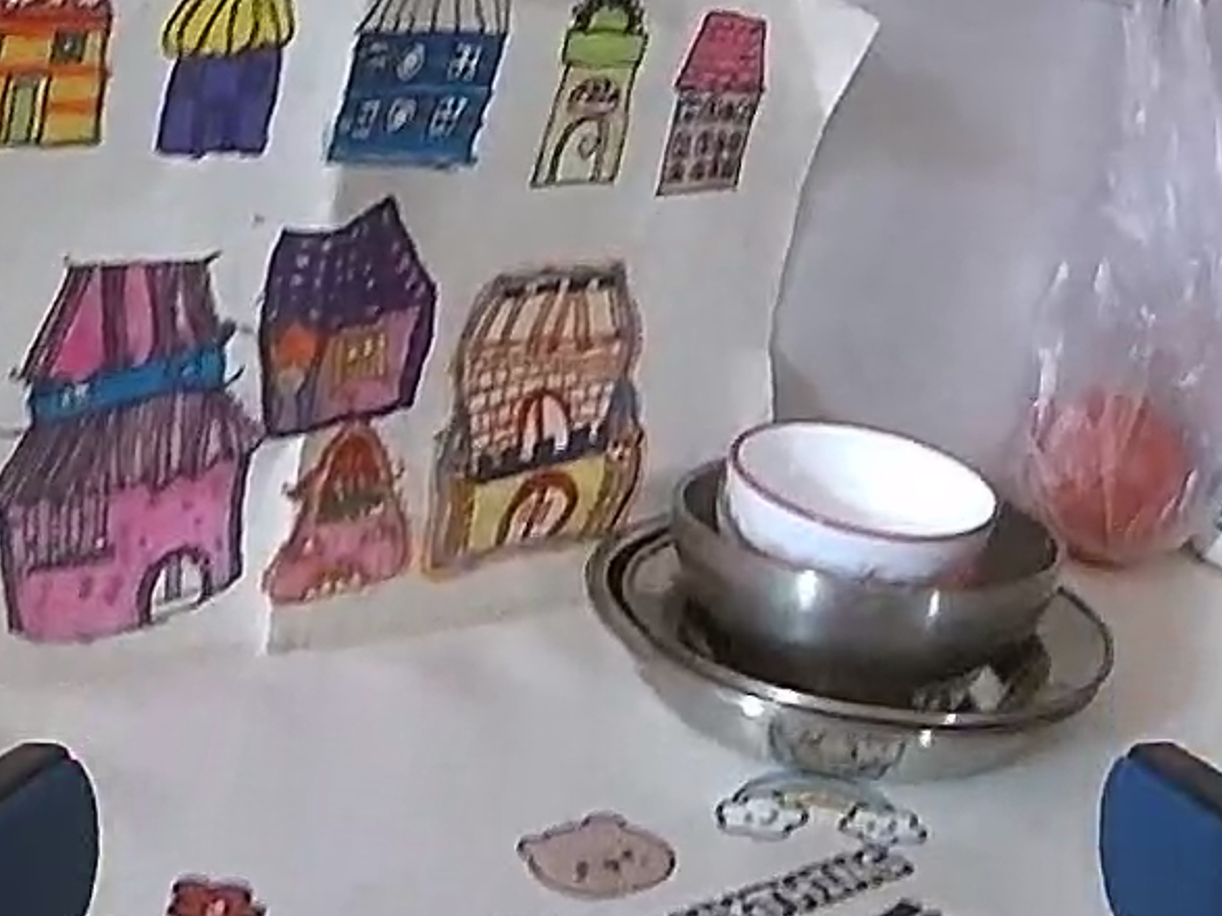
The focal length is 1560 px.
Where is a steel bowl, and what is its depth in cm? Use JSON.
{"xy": [794, 625], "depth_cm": 45.2}
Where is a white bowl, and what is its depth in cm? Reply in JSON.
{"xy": [864, 504], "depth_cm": 49.9}
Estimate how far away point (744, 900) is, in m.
0.378
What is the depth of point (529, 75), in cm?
47.3
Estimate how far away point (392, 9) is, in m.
0.433
